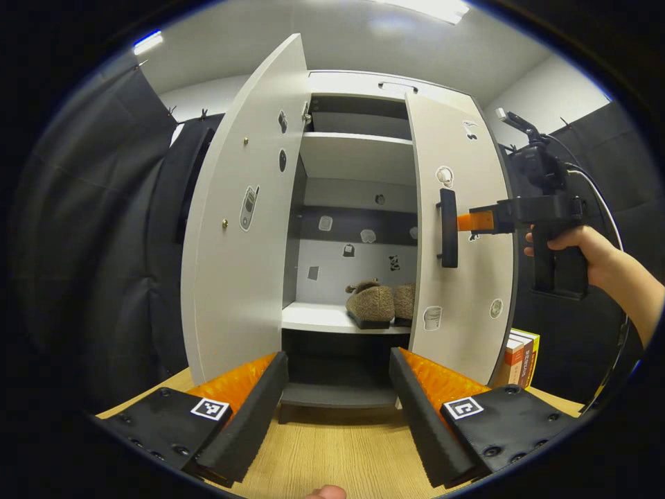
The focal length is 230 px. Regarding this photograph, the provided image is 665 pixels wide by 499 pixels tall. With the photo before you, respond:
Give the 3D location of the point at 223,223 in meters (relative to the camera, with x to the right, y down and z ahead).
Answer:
(-0.091, -0.025, 0.168)

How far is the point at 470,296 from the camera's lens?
35.6 centimetres

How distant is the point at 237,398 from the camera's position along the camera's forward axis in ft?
0.251

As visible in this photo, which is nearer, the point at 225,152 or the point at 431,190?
the point at 225,152

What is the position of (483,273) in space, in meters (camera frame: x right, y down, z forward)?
(0.296, 0.053, 0.362)

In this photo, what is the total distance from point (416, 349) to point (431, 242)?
22.0cm

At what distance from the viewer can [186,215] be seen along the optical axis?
0.846 metres

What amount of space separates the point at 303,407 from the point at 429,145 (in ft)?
2.634

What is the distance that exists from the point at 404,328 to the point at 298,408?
0.398m

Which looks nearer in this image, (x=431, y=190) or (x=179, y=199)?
(x=431, y=190)

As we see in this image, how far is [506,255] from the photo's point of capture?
0.367 metres

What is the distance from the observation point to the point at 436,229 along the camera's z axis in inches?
14.26

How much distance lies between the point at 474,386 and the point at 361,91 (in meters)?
0.688

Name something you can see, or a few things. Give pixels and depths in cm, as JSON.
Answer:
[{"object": "dark handle", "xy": [447, 228], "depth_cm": 33.2}, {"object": "white shelf", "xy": [324, 319], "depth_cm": 44.6}, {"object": "shoe cabinet", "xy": [356, 87], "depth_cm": 45.8}]

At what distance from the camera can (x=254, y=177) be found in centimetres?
22.0

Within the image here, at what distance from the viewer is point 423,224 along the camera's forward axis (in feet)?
1.189

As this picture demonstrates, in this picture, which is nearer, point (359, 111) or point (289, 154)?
point (289, 154)

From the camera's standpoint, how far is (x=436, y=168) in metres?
0.385
